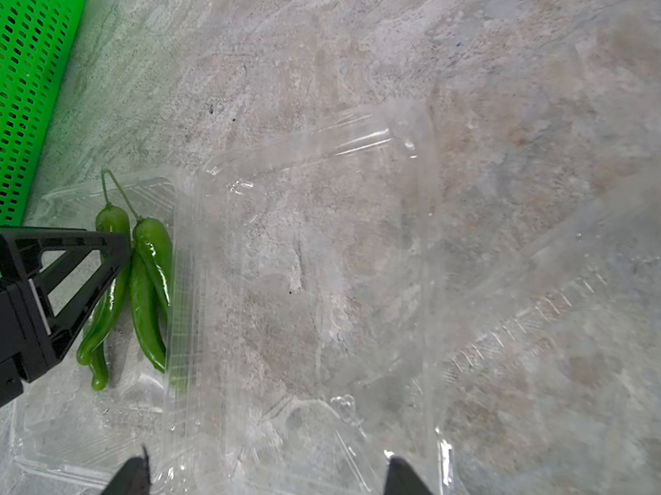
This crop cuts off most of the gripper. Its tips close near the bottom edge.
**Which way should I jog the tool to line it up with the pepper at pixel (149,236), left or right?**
left

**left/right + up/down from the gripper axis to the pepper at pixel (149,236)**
left by 8 cm / down by 3 cm

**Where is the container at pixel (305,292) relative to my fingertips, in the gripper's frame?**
right by 2 cm / down by 5 cm / forward by 16 cm

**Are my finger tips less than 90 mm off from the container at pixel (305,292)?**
no

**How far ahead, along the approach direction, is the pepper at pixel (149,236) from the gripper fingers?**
approximately 18 cm

